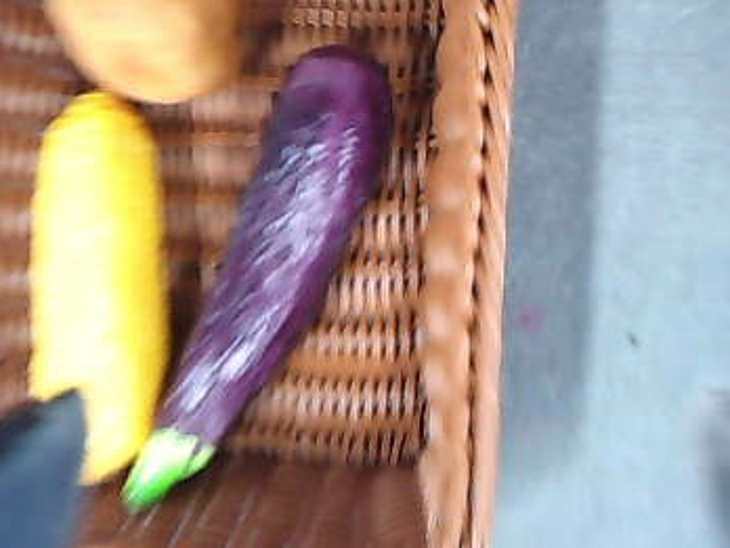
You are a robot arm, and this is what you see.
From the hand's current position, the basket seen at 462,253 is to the right.
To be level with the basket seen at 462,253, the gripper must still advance 136 millimetres.
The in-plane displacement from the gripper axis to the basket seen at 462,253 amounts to 15 millimetres right and 33 millimetres down.
